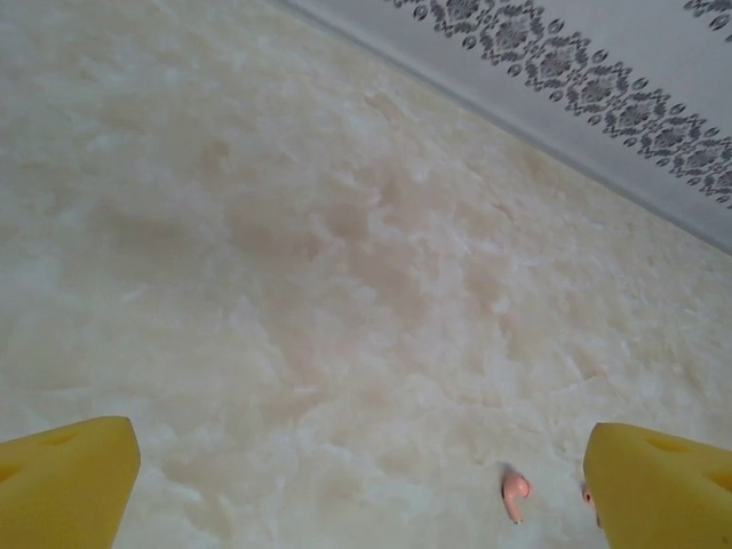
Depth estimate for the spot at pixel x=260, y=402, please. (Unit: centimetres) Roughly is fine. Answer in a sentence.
In this image, the depth of the spot at pixel x=260, y=402 is roughly 27 centimetres.
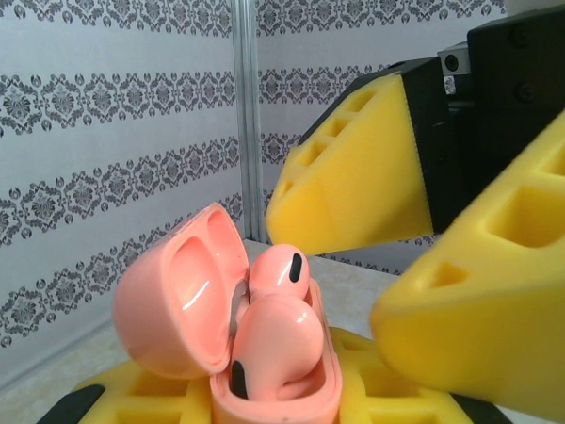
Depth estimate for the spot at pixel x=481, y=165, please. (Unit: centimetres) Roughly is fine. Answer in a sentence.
In this image, the depth of the spot at pixel x=481, y=165 is roughly 13 centimetres.
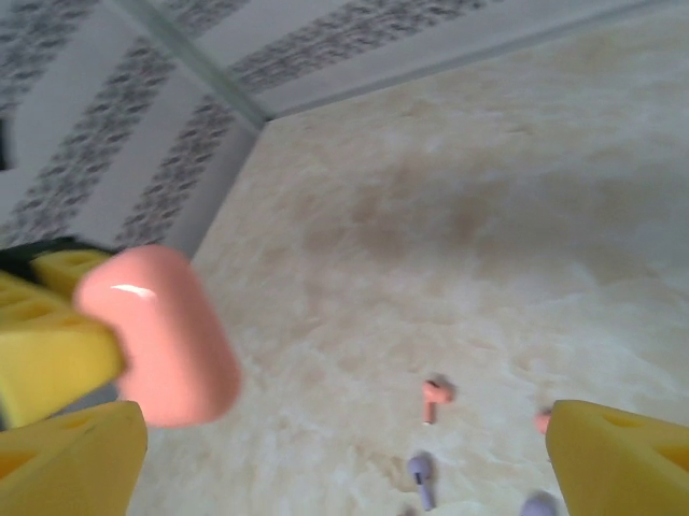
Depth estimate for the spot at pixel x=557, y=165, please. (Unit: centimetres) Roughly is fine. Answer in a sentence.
In this image, the depth of the spot at pixel x=557, y=165 is roughly 35 centimetres.
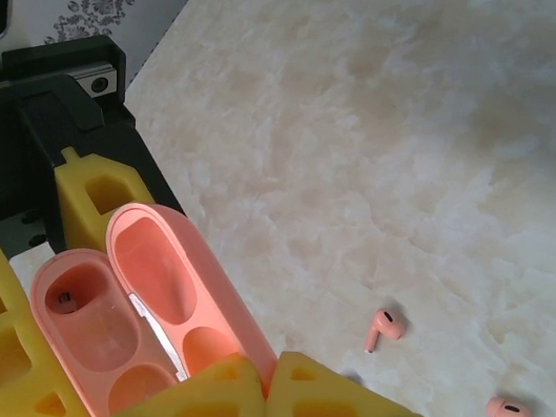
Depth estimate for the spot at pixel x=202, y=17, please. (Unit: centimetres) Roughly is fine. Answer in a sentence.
In this image, the depth of the spot at pixel x=202, y=17 is roughly 56 centimetres.
